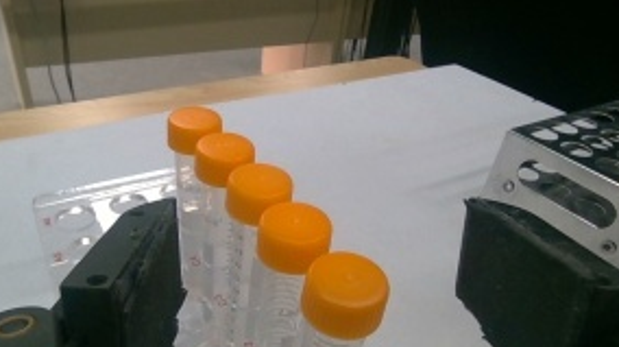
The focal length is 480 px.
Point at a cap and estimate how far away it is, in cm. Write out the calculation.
Location: (345, 295)
Opposite edges: (335, 337), (354, 254)
Apparent span = √((354 − 335)² + (337 − 254)²) = 85 px
Actual span ≈ 2.2 cm
Distance from the camera = focal length × actual span / apparent span = 480 × 2.2 / 85 = 12.4 cm
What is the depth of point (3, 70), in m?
2.260
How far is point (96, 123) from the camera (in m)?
0.470
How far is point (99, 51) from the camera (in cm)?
147.9
